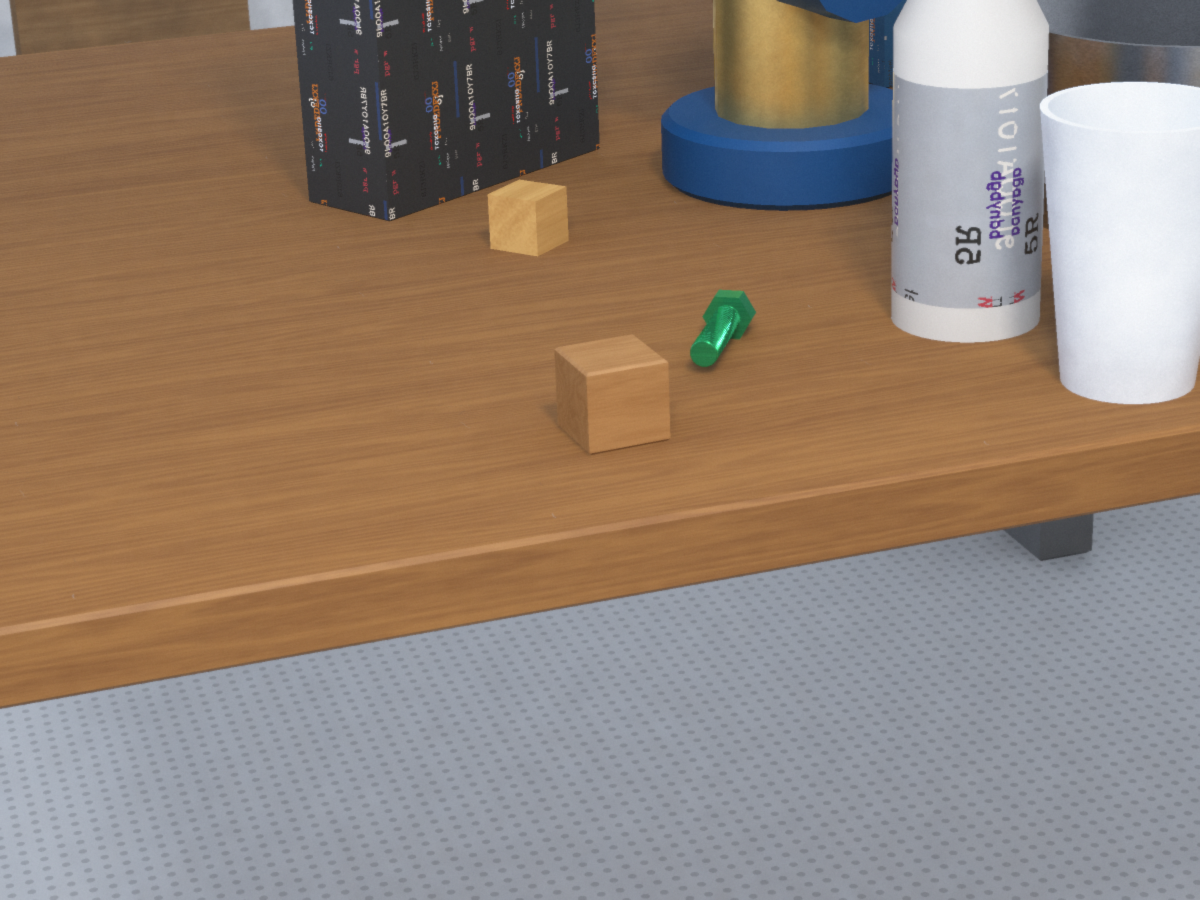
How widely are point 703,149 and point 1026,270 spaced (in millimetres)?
238

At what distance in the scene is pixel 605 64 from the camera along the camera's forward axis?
5.034ft

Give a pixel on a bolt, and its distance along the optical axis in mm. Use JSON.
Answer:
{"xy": [721, 325], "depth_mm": 1053}

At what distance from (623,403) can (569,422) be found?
2.8 centimetres

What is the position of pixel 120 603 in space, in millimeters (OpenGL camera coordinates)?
(-163, -52, -860)

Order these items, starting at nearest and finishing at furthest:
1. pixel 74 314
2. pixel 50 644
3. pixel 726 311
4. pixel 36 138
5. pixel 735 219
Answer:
pixel 50 644 < pixel 726 311 < pixel 74 314 < pixel 735 219 < pixel 36 138

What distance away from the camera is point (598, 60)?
1544mm

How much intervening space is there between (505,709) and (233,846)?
1.030 ft

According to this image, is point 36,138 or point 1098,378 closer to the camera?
point 1098,378

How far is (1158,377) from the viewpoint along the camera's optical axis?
3.244ft

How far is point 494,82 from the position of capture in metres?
1.286

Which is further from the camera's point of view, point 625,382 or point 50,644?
point 625,382

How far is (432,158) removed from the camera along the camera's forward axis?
4.149 feet

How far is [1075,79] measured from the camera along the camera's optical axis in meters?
1.162

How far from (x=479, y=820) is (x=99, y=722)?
1.335ft

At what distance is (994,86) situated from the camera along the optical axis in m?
1.023

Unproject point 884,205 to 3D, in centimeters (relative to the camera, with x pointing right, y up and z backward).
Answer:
(14.0, 12.0, -124.8)

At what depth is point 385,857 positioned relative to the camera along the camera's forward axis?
208.6 cm
